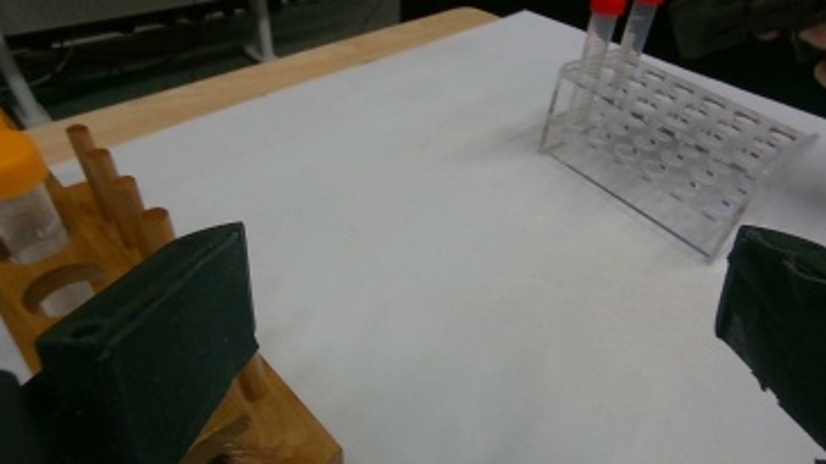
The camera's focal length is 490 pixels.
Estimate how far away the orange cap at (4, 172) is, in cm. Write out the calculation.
Real size ≈ 2.0 cm
Edges: (4, 131), (4, 197)
Size in pixels = 197 - 131 = 66 px
Depth = focal length * real size / size in pixels = 490 * 2.0 / 66 = 14.8 cm
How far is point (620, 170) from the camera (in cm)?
36.3
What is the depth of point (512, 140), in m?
0.409
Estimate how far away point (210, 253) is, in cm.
7.4
